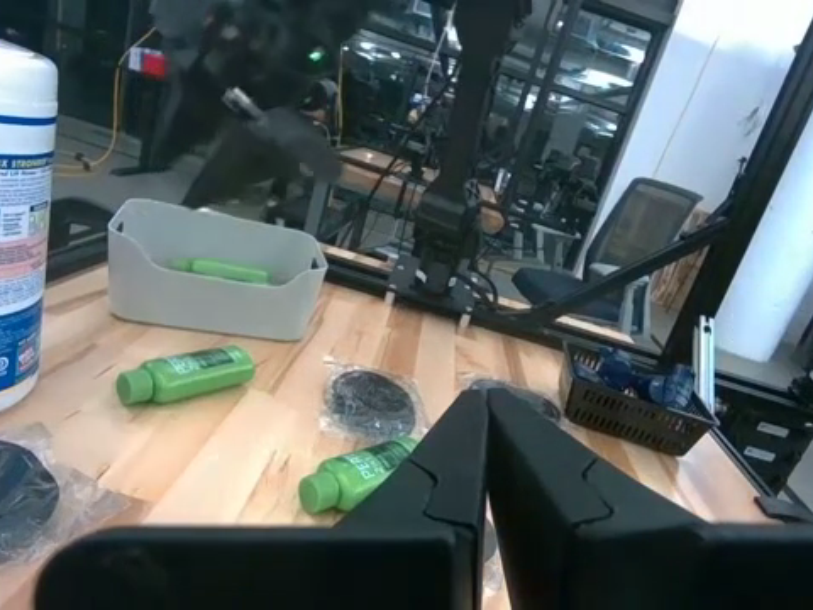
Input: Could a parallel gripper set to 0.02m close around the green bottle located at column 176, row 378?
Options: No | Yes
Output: No
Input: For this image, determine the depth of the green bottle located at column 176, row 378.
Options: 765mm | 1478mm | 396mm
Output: 396mm
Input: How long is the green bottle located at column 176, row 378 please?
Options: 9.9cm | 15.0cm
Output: 9.9cm
